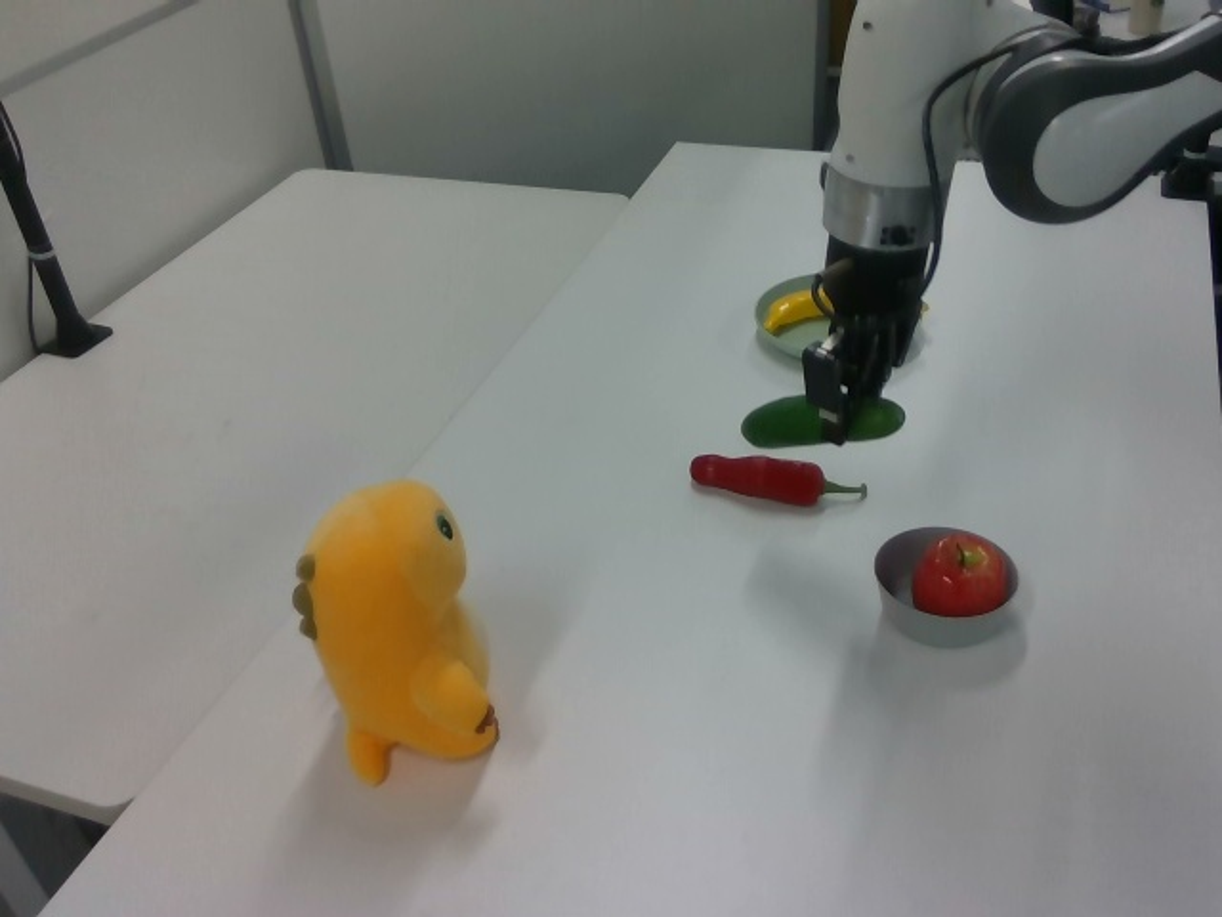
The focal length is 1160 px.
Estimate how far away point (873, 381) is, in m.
0.97
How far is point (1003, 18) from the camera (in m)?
0.77
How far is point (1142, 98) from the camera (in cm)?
69.7
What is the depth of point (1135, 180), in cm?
73.2
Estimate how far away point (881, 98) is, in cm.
78.0
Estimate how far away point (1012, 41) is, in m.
0.77
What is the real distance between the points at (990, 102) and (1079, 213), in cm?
9.1
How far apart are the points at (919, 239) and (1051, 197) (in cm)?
12.5
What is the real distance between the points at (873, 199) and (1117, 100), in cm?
17.4
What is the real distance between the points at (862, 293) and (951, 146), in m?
0.12
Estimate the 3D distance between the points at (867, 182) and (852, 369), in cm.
15.9
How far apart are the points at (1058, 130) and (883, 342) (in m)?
0.26
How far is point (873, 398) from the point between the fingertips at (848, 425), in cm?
3.0
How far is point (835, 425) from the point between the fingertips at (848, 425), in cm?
4.1
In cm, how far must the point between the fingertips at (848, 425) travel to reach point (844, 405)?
5.4
